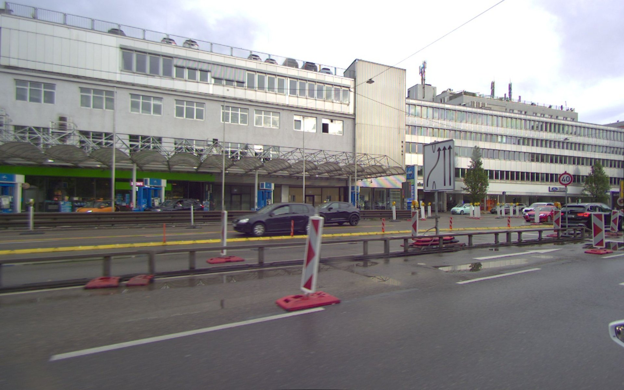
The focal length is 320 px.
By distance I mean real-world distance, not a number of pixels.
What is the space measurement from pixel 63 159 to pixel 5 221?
9984mm

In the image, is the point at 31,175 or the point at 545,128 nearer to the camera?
the point at 31,175

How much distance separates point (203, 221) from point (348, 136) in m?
24.4

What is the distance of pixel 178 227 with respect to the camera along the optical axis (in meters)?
16.7

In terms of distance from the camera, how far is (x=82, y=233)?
13.8 meters

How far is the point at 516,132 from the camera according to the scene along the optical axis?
209 ft

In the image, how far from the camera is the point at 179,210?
21.1m

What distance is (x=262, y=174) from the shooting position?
1422 inches

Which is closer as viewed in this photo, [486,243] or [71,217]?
[486,243]

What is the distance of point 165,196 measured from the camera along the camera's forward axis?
32401 millimetres

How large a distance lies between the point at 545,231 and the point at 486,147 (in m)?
45.8

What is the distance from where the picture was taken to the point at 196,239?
11975 mm

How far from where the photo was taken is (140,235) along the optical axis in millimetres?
13210

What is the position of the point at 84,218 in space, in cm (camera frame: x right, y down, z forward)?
(-1331, 120, 1848)

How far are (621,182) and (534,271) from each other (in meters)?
31.7

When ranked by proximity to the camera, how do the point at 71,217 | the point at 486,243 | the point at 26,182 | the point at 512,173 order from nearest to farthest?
1. the point at 486,243
2. the point at 71,217
3. the point at 26,182
4. the point at 512,173

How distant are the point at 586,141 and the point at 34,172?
94.9m

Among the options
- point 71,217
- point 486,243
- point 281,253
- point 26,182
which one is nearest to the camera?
point 281,253

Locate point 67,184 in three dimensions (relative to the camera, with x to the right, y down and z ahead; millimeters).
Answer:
(-22479, -1098, 29156)

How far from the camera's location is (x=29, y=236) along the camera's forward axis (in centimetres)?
1259

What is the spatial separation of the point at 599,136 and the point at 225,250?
3683 inches

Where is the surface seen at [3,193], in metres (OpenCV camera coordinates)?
(-22.17, -0.30, 22.82)

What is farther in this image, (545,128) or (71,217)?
(545,128)
